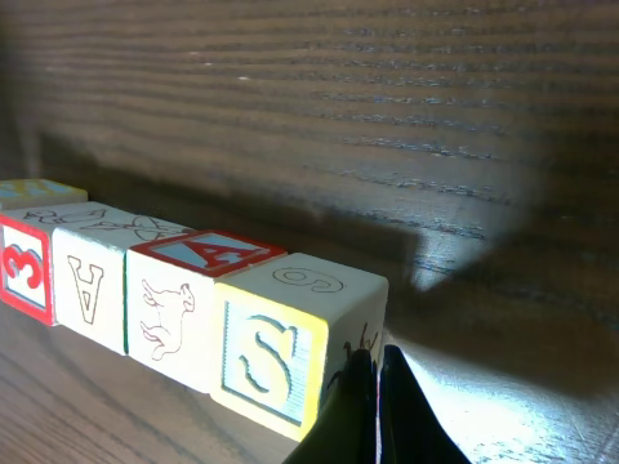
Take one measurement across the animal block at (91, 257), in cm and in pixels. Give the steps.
Physical size: about 3.7 cm
Endpoints: (57, 322), (117, 209)
Apparent size = sqrt((117 - 57)^2 + (322 - 209)^2) = 128 px
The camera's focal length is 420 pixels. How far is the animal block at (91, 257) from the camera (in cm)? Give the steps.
Depth = focal length * physical size / apparent size = 420 * 3.7 / 128 = 12.1 cm
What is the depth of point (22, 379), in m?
0.197
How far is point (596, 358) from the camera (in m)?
0.088
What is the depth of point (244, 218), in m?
0.122
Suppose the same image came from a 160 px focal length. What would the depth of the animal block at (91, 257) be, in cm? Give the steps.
Depth = focal length * physical size / apparent size = 160 * 3.7 / 128 = 4.6 cm
